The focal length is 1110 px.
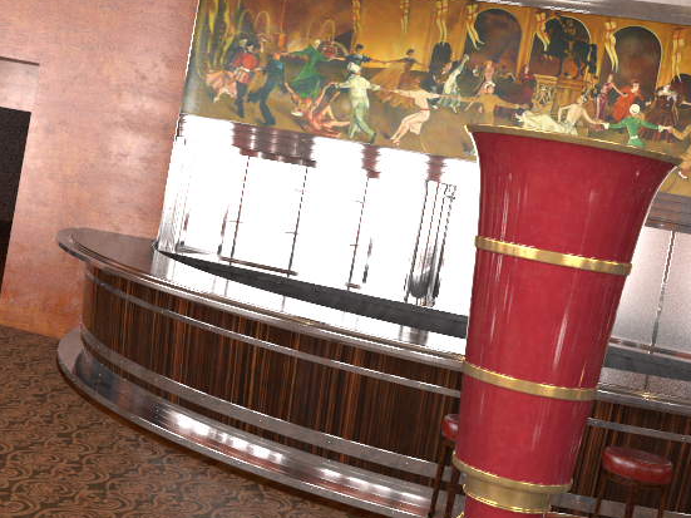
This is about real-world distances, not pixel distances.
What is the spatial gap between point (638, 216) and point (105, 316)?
6.62 meters

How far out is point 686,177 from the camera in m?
8.86

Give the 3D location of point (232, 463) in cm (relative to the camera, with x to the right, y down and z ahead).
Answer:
(-69, 124, 683)

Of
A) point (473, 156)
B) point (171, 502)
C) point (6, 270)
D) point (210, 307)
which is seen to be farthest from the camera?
point (6, 270)

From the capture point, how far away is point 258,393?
6903 mm

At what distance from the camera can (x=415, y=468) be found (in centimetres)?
652

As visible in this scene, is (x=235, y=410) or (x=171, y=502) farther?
(x=235, y=410)

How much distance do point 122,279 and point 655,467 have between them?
392cm

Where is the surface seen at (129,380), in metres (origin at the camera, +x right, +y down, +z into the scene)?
(-1.51, 0.85, 7.78)

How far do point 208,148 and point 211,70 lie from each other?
2.37 ft

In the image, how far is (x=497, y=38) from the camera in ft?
30.3

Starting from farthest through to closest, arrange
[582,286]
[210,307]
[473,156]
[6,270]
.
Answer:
[6,270], [473,156], [210,307], [582,286]

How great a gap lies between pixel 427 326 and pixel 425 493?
9.07ft

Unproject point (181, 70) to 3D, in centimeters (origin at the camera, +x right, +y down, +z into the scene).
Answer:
(-148, -170, 992)

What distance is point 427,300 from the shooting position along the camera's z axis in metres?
9.49

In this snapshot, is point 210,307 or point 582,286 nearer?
point 582,286

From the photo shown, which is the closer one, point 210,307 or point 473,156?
point 210,307

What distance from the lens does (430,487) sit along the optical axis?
652cm

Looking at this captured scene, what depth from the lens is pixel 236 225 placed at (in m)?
10.1

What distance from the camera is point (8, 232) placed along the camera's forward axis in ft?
62.5

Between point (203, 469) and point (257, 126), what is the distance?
3851 millimetres

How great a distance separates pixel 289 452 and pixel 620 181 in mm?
5200

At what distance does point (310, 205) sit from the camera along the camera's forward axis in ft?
32.5
